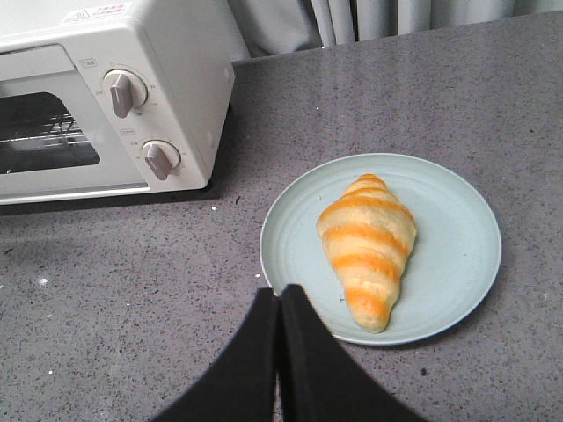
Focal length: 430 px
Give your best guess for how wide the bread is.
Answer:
76 mm
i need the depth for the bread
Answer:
343 mm
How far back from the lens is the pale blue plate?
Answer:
361 mm
